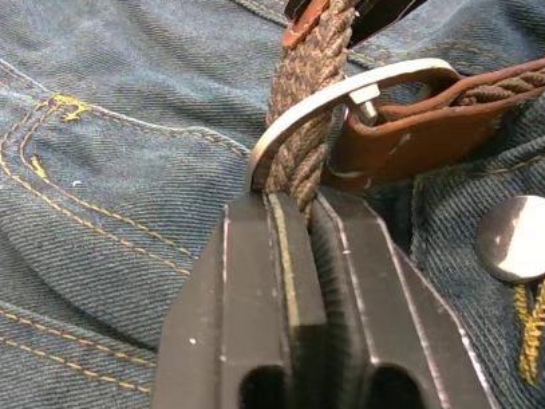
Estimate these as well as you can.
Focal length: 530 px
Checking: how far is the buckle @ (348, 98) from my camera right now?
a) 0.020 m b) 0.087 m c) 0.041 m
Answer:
b
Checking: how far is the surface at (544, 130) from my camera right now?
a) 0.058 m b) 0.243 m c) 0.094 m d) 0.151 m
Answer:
c
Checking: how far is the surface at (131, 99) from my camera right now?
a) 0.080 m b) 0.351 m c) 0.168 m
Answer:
c
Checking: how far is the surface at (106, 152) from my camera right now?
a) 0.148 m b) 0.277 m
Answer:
a
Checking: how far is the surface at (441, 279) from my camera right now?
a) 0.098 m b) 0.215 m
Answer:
a
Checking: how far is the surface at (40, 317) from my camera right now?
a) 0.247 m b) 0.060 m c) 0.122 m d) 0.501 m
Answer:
c
